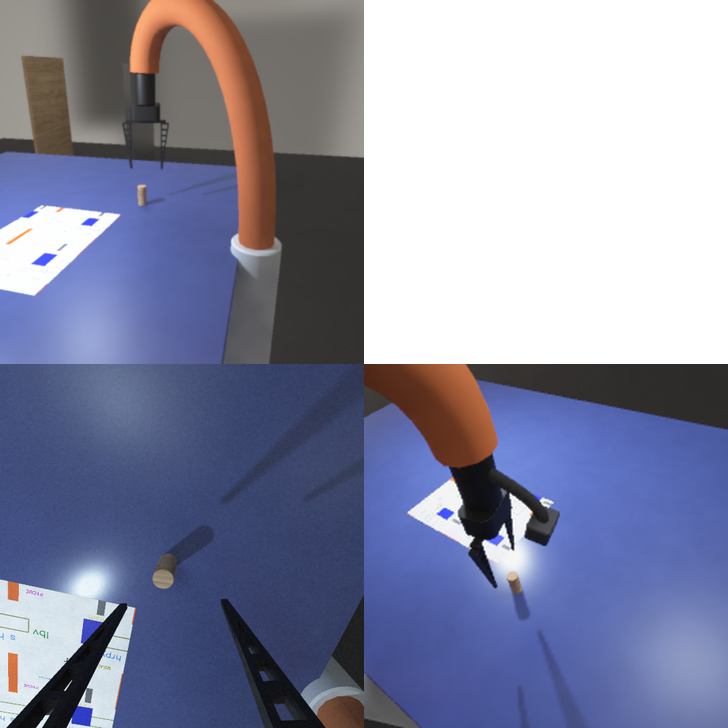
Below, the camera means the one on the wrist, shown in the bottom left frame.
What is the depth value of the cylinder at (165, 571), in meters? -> 0.18m.
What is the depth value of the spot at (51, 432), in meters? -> 0.19m.
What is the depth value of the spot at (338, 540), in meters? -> 0.21m.
